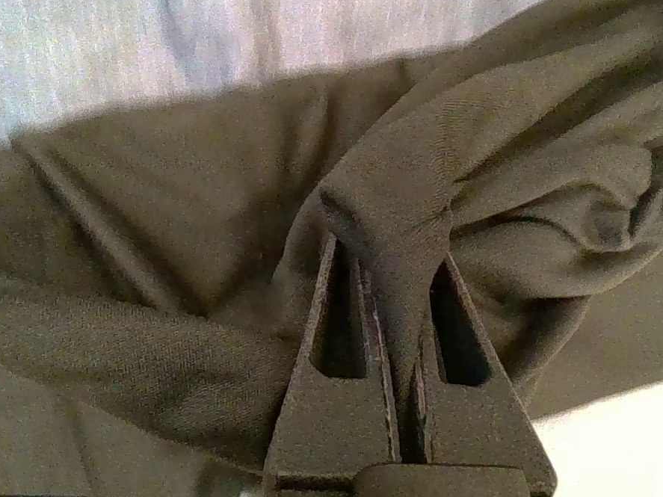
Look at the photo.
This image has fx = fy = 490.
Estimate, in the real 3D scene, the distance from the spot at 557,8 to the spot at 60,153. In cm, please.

17.6 centimetres

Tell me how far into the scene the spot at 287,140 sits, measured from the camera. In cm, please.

16.3 centimetres

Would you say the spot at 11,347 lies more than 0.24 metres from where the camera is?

No

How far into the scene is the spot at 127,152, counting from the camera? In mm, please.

152 millimetres

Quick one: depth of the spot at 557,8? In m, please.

0.173 metres

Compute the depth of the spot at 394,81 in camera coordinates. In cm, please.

17.4 centimetres

